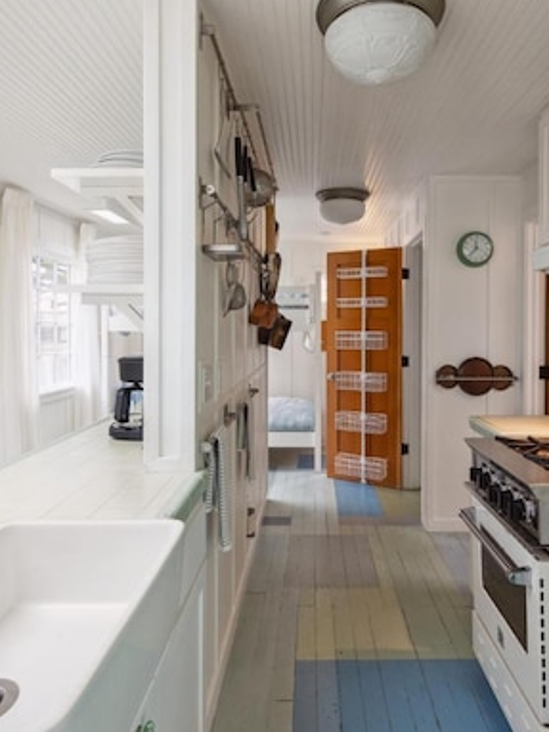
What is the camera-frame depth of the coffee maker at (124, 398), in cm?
195.1
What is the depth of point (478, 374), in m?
3.211
